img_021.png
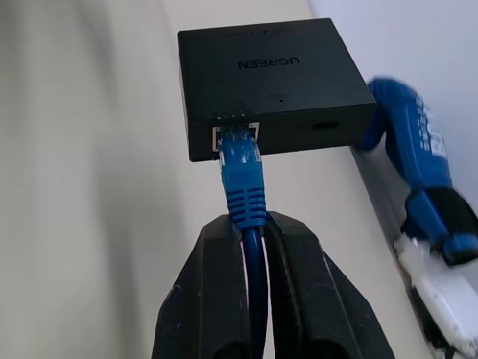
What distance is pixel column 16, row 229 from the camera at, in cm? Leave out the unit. 14.4
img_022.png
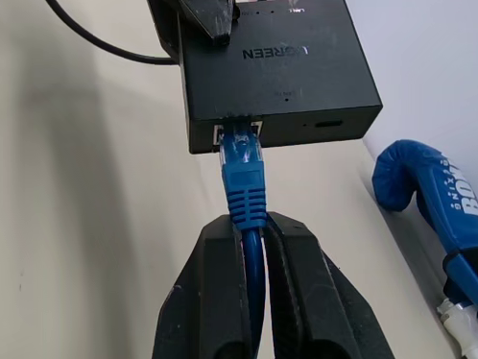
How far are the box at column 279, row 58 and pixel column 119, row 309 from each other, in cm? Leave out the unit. 14.7
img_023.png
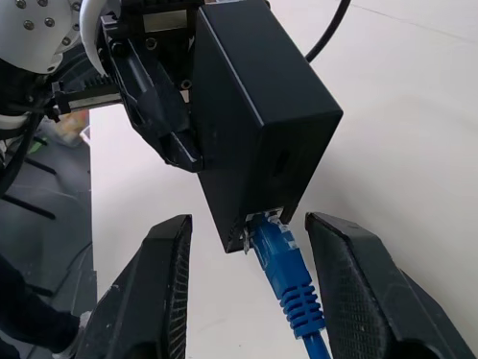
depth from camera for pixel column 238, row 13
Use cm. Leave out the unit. 10.3
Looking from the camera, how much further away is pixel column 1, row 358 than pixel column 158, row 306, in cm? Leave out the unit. 73.4
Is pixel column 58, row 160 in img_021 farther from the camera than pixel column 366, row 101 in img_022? Yes
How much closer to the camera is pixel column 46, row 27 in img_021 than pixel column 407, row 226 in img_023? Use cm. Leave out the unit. 3.1
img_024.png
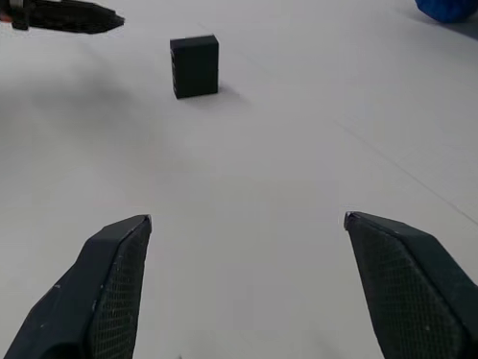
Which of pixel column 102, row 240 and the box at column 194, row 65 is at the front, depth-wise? pixel column 102, row 240
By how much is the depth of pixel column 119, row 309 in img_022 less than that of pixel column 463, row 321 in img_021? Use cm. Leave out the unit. 22.4
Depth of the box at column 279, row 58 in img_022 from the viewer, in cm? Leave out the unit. 11.8
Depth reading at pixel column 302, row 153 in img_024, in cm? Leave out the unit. 32.6
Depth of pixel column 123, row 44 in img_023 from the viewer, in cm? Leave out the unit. 15.2
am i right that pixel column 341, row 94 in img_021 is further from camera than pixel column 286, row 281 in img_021 Yes
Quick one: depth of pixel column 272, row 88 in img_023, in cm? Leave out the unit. 8.7
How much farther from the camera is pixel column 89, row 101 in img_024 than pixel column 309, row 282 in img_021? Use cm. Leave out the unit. 30.1
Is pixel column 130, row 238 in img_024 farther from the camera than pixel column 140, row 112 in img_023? No
